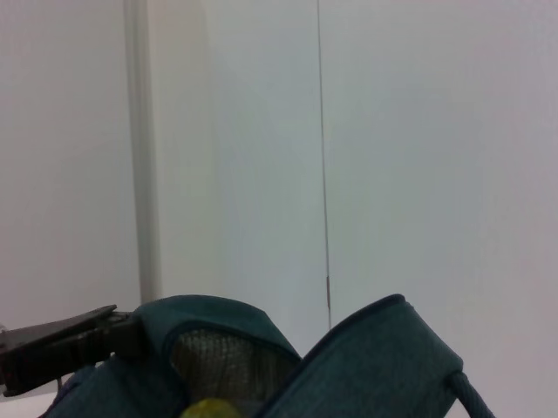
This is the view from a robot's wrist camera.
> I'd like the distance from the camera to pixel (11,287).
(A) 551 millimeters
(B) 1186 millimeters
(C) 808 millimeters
B
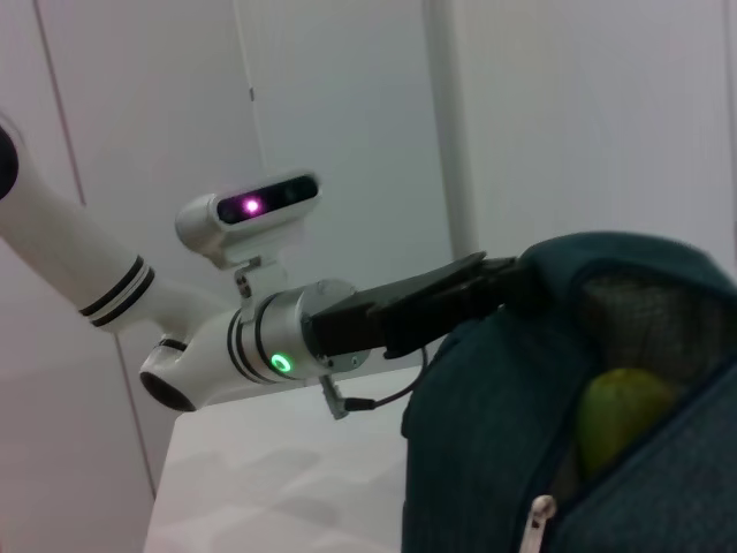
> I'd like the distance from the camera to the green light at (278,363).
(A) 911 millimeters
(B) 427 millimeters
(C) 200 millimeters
B
